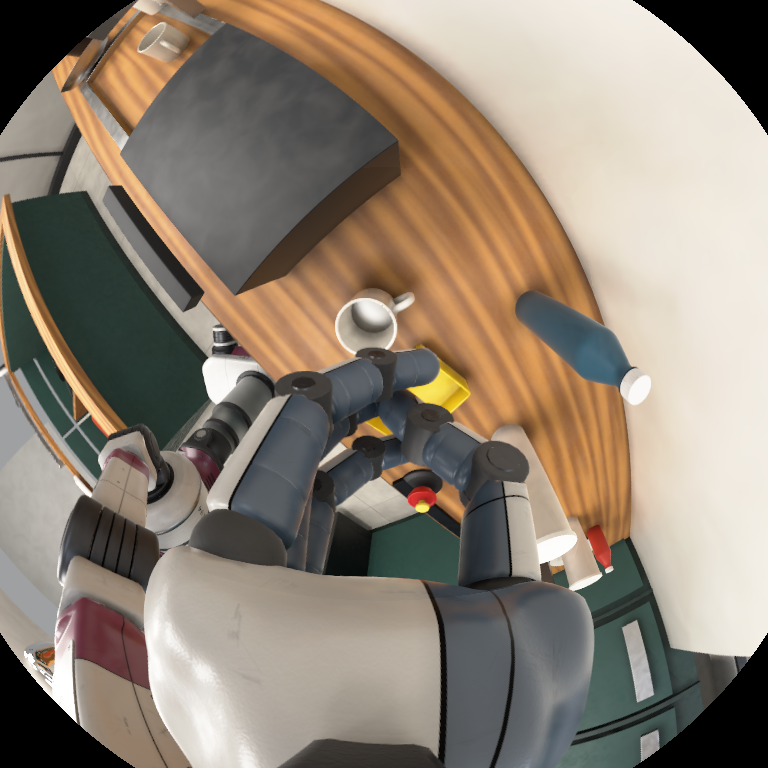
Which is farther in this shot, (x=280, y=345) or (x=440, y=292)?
(x=280, y=345)

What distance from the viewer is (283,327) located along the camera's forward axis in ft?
1.651

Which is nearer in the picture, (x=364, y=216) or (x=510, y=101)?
(x=510, y=101)

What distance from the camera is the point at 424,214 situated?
388mm

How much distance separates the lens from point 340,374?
8.7 centimetres

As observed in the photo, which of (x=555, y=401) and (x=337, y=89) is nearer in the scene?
(x=337, y=89)

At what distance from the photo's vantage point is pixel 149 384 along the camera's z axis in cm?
113.8

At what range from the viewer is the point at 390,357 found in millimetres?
103

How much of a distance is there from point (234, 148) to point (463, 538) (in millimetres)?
409

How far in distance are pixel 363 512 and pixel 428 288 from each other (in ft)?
7.448

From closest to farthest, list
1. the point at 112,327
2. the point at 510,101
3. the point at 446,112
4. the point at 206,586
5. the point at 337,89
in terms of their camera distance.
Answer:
1. the point at 206,586
2. the point at 337,89
3. the point at 510,101
4. the point at 446,112
5. the point at 112,327

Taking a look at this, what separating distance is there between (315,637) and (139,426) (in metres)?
0.578

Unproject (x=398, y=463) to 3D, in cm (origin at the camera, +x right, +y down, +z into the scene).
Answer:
(0.7, 3.9, 13.0)

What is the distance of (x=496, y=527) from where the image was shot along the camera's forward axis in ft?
0.209

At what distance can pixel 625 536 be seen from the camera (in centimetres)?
89.9

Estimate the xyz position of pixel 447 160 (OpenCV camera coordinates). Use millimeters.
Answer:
(103, -362, 336)

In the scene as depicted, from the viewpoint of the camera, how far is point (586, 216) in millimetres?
277

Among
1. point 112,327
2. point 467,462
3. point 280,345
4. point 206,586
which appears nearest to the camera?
point 206,586

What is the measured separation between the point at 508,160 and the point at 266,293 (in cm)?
49.9

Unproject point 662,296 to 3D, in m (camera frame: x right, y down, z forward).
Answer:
(0.362, -0.114, 0.214)

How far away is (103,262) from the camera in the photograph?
40.96 inches

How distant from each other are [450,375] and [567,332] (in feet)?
0.743

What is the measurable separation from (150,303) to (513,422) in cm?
211.7
